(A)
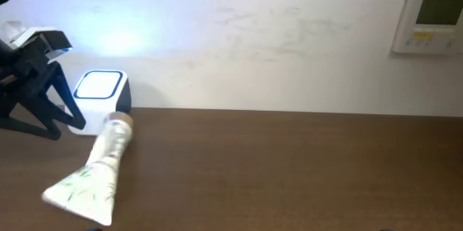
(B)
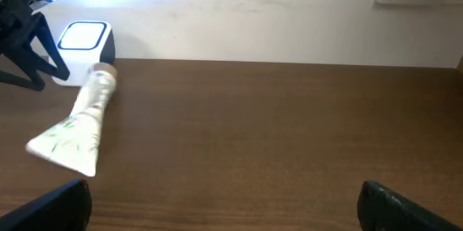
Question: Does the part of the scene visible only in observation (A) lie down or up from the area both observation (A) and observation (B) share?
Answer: up

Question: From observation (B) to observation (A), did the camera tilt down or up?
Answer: up

